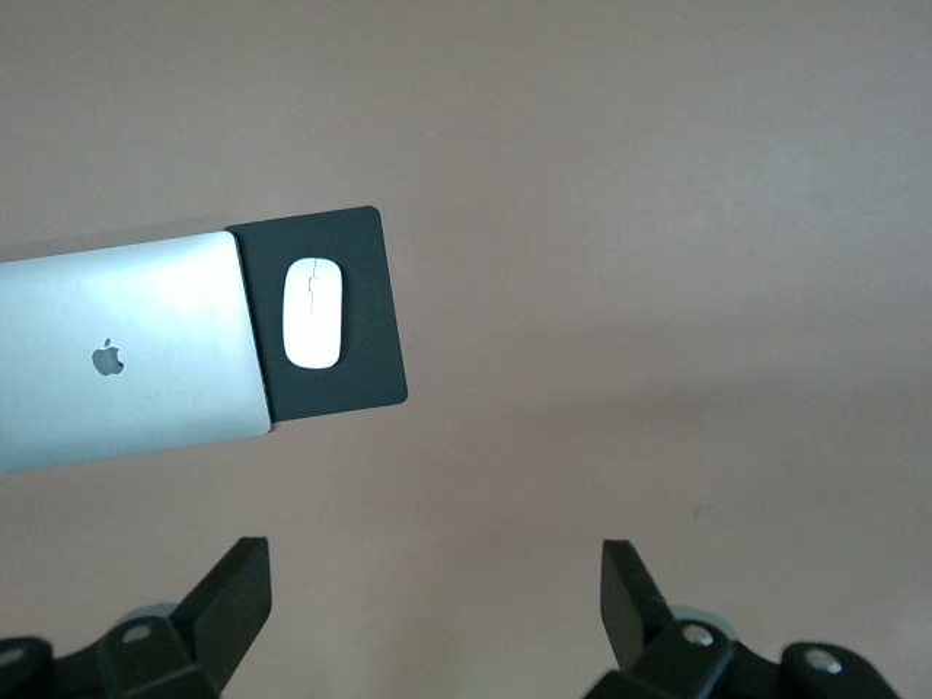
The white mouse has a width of 5.8 cm.
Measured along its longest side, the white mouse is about 11.1 cm.
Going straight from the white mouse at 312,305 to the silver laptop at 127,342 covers 19.3 cm.
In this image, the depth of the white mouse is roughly 56.7 cm.
